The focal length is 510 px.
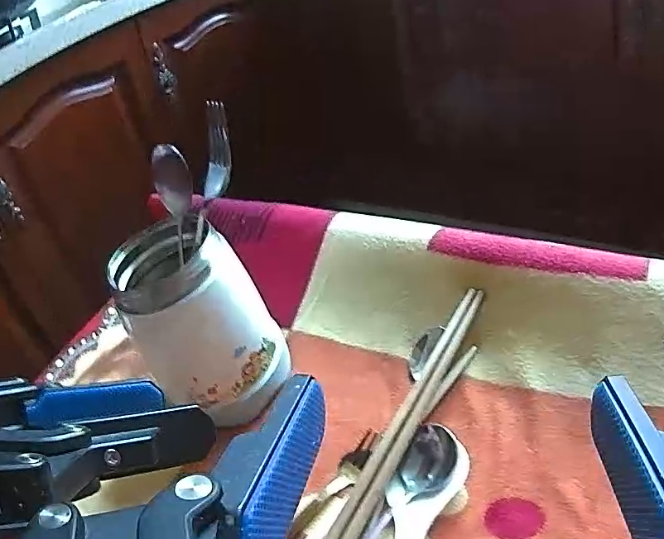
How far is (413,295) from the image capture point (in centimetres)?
37.9

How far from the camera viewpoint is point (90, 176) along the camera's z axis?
2.861 feet

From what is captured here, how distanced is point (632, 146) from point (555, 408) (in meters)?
0.765

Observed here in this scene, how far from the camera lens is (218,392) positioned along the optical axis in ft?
1.118

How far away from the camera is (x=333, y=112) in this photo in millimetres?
1233

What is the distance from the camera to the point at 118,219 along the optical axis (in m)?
0.944

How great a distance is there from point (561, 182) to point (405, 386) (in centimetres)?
81.3

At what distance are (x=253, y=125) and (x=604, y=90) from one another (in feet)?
2.571

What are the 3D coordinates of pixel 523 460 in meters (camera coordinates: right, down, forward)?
(0.111, 0.117, 0.278)

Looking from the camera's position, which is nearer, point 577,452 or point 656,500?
point 656,500

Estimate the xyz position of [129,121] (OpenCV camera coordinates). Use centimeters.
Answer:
(-40.5, -27.7, 91.1)

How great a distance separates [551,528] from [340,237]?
275mm

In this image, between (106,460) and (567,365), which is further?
(567,365)

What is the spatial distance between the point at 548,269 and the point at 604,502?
161 millimetres

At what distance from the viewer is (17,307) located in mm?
792

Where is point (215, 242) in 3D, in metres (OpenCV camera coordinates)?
(-0.077, -0.017, 0.331)

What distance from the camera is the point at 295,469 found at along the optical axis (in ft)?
0.338

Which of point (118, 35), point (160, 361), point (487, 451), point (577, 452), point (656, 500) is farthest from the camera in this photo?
point (118, 35)

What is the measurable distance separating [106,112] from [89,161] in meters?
0.095

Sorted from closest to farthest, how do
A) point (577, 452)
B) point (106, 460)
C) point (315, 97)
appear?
1. point (106, 460)
2. point (577, 452)
3. point (315, 97)

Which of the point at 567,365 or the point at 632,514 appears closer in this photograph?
the point at 632,514

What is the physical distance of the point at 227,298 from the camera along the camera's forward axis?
327mm

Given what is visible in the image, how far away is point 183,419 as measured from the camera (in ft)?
0.512
